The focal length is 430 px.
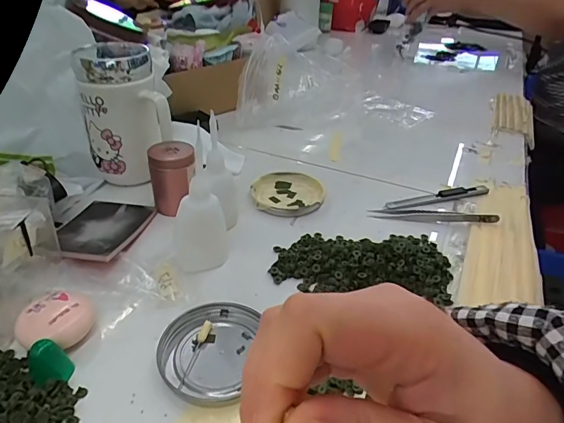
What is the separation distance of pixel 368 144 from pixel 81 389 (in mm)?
562

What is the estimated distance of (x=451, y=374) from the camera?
0.13 metres

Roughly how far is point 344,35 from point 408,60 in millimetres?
382

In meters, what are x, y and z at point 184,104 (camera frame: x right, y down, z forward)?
(-0.151, -0.166, 0.659)

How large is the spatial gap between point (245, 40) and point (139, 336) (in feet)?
1.65

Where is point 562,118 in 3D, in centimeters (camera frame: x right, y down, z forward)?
(71.0, -23.5, 107.9)

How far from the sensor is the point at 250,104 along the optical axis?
0.64 m

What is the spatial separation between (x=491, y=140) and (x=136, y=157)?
1.626ft

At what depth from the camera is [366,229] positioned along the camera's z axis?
439 mm

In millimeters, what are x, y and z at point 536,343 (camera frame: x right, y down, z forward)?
(109, 56, 182)

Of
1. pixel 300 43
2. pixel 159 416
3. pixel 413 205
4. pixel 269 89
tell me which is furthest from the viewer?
pixel 300 43

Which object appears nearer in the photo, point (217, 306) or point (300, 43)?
point (217, 306)

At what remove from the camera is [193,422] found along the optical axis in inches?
10.03

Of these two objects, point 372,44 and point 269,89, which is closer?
point 269,89

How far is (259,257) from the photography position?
388 mm

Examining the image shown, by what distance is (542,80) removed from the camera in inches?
42.65

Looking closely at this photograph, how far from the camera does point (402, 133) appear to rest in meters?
0.67

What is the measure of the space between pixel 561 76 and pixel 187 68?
95.9 cm

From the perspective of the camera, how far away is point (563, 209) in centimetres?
112.7

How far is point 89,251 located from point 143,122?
14.9 centimetres

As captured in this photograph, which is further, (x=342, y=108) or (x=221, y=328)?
(x=342, y=108)

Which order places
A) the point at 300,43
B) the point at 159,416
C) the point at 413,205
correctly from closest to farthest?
the point at 159,416 < the point at 413,205 < the point at 300,43

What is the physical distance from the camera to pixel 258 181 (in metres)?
0.48
